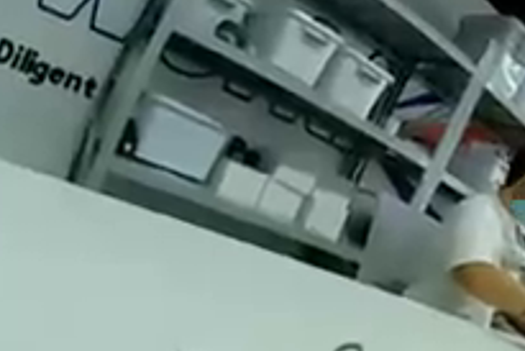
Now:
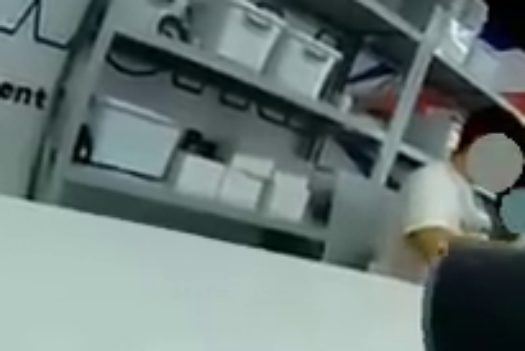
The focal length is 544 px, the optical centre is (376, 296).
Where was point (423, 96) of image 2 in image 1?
[470, 128]
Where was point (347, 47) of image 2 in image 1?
[399, 71]
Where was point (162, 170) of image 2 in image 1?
[205, 173]
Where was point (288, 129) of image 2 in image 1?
[333, 147]
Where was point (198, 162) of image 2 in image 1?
[241, 170]
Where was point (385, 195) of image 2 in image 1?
[426, 224]
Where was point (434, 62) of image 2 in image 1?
[484, 95]
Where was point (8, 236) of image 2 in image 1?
[50, 215]
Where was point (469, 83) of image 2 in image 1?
[517, 120]
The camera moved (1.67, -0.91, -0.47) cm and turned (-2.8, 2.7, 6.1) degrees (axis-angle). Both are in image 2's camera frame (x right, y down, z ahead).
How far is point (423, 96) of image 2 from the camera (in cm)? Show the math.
In image 1: (470, 128)
Lens distortion: too large to triangulate
Depth: about 349.5 cm
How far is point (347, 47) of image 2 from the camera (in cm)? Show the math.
In image 1: (399, 71)
Lens distortion: too large to triangulate
Depth: about 297.7 cm
